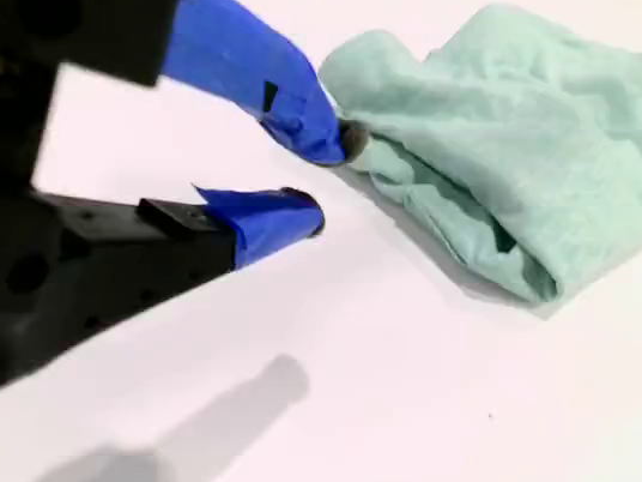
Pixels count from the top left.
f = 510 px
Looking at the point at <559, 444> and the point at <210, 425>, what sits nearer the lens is the point at <559, 444>.
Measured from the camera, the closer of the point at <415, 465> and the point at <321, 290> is the point at <415, 465>.
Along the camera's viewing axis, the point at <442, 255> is 190 mm out.
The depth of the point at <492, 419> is 142 mm.
